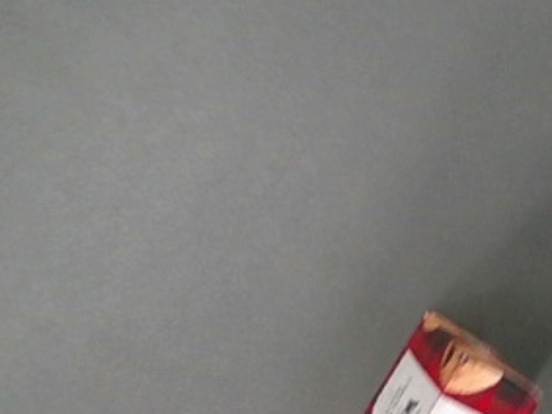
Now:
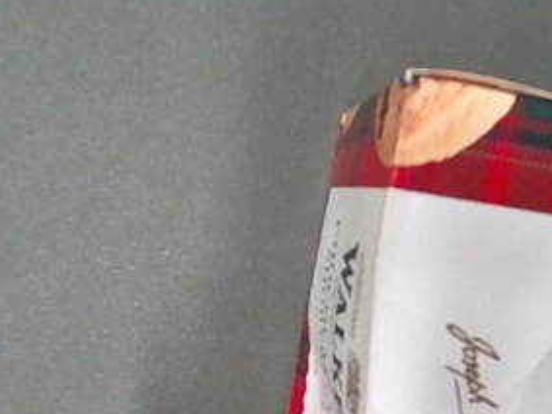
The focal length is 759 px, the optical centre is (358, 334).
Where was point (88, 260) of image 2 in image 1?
[273, 338]
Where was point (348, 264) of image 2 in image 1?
[410, 406]
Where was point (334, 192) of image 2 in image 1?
[411, 354]
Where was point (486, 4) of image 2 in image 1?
[515, 280]
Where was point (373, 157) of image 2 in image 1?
[437, 371]
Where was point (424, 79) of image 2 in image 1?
[468, 358]
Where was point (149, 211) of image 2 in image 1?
[312, 325]
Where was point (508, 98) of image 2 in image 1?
[498, 377]
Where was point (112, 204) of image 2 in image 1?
[296, 315]
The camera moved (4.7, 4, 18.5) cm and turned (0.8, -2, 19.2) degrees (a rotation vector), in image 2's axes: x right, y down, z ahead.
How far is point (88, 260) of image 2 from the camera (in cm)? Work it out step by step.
Match in image 1: (273, 338)
Lens distortion: small
With the camera's turn undone = (273, 338) rotated by (-0.8, 2, -19.2) degrees = (307, 372)
Shift in x = 307 - 88 = 219 px
Pixels from centre = 307 - 358 = -51 px
Depth = (focal length · move right - pixels from centre · move ahead) / shift = (759 · 4.7 - (-51) · 18.5) / 219 = (3567.3 - (-943.5)) / 219 = 4510.8 / 219 = 20.6 cm
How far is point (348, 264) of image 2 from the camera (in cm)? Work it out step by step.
Match in image 1: (410, 406)
Lens distortion: small
With the camera's turn undone = (410, 406) rotated by (-0.8, 2, -19.2) degrees = (459, 391)
Shift in y = 391 - 264 = 127 px
Pixels from centre = 391 - 334 = 57 px
Depth = (focal length · move down - pixels from centre · move ahead) / shift = (759 · 4 - 57 · 18.5) / 127 = (3036 - 1054.5) / 127 = 1981.5 / 127 = 15.6 cm
